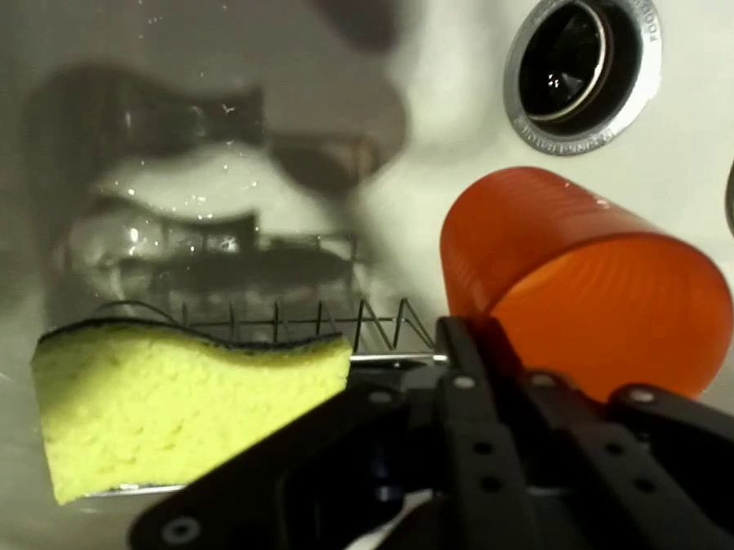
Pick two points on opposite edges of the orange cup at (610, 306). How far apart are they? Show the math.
Physical size ≈ 9.1 cm
Edge pixels: (445, 220), (720, 364)
Size in pixels = sqrt((720 - 445)^2 + (364 - 220)^2) = 310 px
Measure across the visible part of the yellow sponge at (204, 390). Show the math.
Physical size ≈ 11.4 cm
Edge pixels: (41, 418), (348, 367)
Size in pixels = sqrt((348 - 41)^2 + (418 - 367)^2) = 311 px
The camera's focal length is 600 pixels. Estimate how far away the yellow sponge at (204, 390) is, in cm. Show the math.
Depth = focal length * physical size / size in pixels = 600 * 11.4 / 311 = 22.0 cm
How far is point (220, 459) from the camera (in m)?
0.246
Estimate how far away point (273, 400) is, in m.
0.239
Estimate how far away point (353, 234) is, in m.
0.395
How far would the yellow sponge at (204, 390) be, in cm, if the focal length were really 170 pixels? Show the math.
Depth = focal length * physical size / size in pixels = 170 * 11.4 / 311 = 6.2 cm
